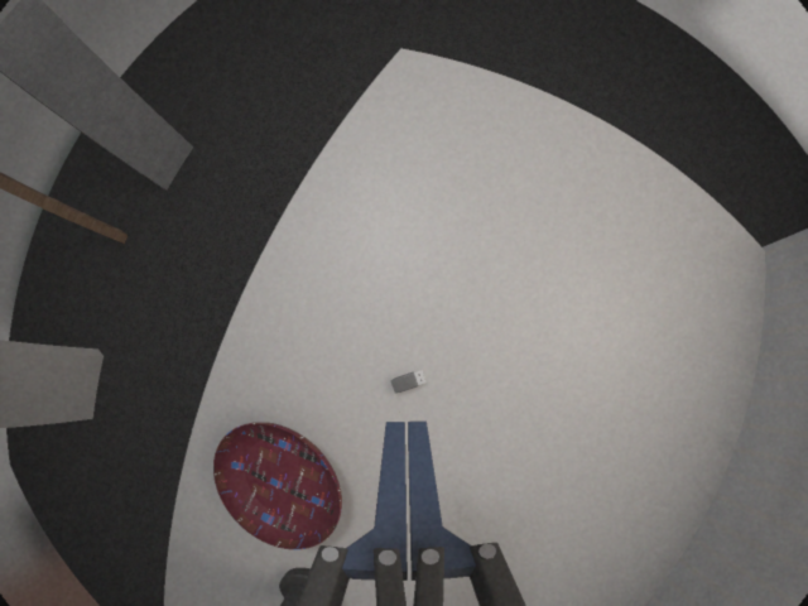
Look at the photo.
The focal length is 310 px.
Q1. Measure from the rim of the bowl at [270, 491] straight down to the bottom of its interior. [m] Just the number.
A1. 0.036

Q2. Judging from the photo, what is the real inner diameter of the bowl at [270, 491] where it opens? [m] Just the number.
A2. 0.162

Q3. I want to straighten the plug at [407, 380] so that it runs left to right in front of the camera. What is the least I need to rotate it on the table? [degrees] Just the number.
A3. 19

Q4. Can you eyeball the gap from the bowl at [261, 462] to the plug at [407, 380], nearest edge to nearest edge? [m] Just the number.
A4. 0.102

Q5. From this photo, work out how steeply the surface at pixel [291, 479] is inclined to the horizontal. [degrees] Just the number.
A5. 0

